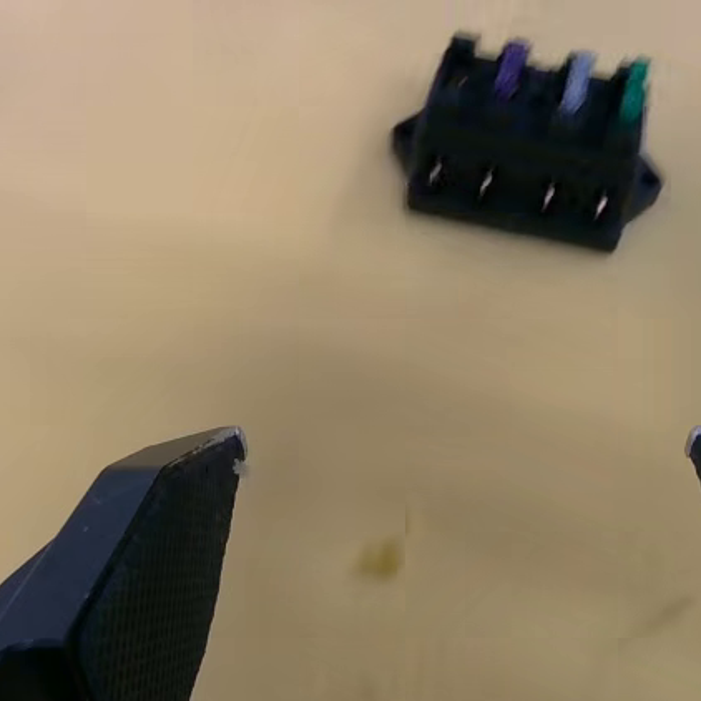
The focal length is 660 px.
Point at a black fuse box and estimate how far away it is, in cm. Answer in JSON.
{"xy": [522, 148], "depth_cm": 16.3}
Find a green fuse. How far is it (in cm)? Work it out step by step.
Pixel: (632, 107)
Endpoints: (628, 122), (642, 59)
Size in pixels = sqrt((642 - 628)^2 + (122 - 59)^2) = 65 px
True size ≈ 1.6 cm
Depth = focal length * true size / size in pixels = 660 * 1.6 / 65 = 16.2 cm
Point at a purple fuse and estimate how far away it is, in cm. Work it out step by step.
Pixel: (514, 57)
Endpoints: (501, 99), (518, 40)
Size in pixels = sqrt((518 - 501)^2 + (99 - 40)^2) = 61 px
True size ≈ 1.6 cm
Depth = focal length * true size / size in pixels = 660 * 1.6 / 61 = 17.3 cm
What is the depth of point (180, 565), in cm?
7.6
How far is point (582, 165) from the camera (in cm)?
16.4
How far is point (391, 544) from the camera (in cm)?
13.9
